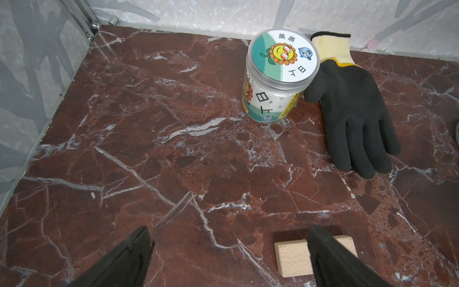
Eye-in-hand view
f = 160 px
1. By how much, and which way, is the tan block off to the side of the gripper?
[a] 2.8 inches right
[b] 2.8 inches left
[a]
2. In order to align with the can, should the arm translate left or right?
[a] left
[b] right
[b]
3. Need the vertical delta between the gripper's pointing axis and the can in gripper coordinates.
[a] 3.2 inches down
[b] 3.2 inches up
[b]
